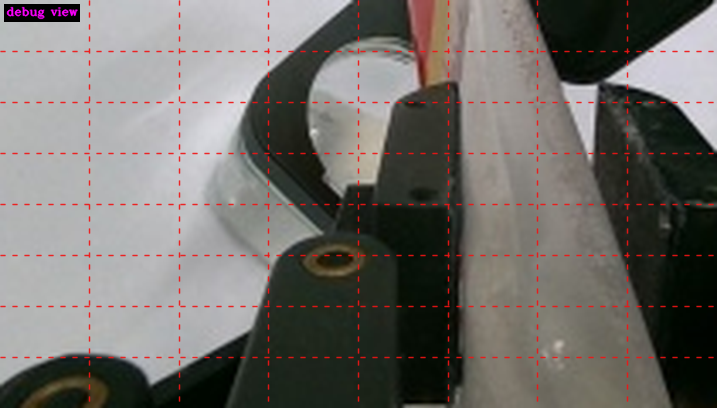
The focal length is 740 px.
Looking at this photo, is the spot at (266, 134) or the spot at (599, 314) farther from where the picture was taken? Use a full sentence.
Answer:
Between the spot at (266, 134) and the spot at (599, 314), the object deeper in the scene is the spot at (266, 134).
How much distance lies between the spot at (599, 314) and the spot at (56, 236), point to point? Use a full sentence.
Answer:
The spot at (56, 236) lies at a distance from the spot at (599, 314) of about 22.3 cm.
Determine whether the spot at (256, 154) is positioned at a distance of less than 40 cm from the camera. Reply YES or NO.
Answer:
YES
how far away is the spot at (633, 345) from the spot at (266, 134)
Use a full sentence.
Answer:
The direct distance between the spot at (266, 134) and the spot at (633, 345) works out to 14.8 cm.
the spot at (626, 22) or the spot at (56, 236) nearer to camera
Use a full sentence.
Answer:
Between the spot at (626, 22) and the spot at (56, 236), the lens is nearest to the spot at (626, 22).
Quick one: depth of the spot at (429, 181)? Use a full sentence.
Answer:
The spot at (429, 181) lies at roughly 8.4 cm from the camera.
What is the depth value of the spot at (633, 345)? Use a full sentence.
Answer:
Relative to the camera, the spot at (633, 345) sits at a depth of 7.2 cm.
